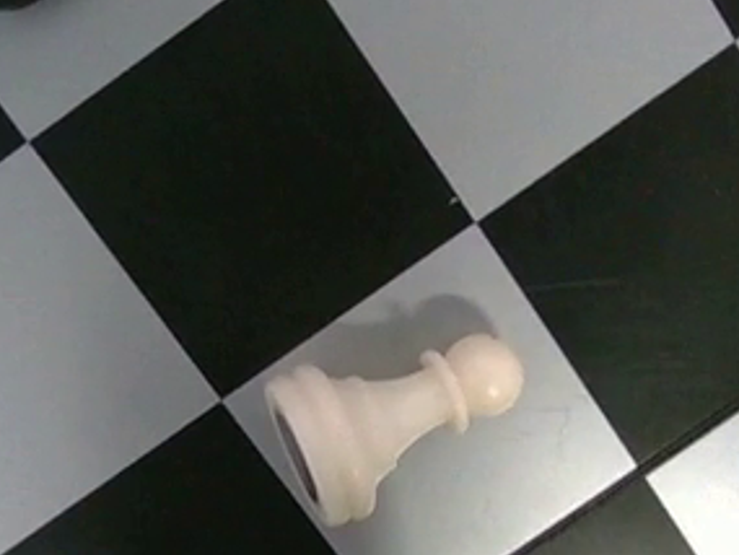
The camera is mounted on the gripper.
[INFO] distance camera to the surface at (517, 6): 10.2 cm
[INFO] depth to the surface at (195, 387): 10.3 cm
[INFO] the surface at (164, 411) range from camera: 10.3 cm
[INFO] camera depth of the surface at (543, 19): 10.2 cm
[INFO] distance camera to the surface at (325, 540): 10.6 cm
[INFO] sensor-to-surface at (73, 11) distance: 9.9 cm
